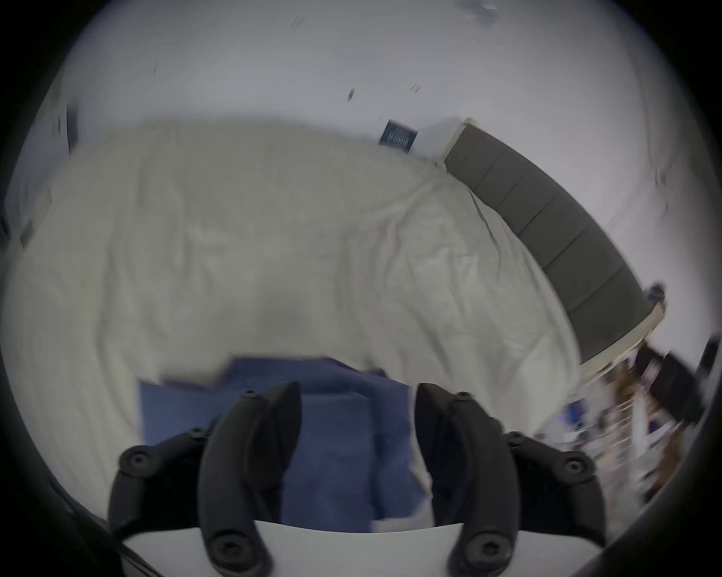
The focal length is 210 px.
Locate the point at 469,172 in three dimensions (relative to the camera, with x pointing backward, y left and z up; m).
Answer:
(-0.817, -0.499, 0.542)

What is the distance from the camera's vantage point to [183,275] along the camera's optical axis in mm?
198

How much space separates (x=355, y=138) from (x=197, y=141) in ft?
1.988

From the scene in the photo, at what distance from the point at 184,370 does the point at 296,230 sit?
0.790 feet

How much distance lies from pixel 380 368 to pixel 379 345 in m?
0.029

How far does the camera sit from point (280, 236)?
288 millimetres

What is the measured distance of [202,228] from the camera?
23.8 cm

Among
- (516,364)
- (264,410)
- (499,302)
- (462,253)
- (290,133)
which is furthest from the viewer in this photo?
(290,133)

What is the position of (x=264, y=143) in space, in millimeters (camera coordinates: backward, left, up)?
(-447, 259, 392)

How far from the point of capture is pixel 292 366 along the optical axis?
7.45 inches

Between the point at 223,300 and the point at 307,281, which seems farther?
the point at 307,281

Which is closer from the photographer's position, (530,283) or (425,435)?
(425,435)

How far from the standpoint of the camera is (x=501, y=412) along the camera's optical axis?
24.8 cm

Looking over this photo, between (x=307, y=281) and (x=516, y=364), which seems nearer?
(x=307, y=281)

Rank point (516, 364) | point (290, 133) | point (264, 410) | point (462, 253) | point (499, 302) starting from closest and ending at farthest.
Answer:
1. point (264, 410)
2. point (516, 364)
3. point (499, 302)
4. point (462, 253)
5. point (290, 133)

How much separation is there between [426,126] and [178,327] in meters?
1.250

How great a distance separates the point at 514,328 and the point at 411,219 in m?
0.327

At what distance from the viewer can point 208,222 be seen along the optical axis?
247 mm

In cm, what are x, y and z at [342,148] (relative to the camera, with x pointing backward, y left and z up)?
(-59.9, 6.2, 46.2)

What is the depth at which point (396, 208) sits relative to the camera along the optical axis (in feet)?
1.463

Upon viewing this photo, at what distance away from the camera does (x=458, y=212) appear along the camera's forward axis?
58.9 centimetres

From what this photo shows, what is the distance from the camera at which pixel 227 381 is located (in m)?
0.161

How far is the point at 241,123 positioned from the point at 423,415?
88.5cm
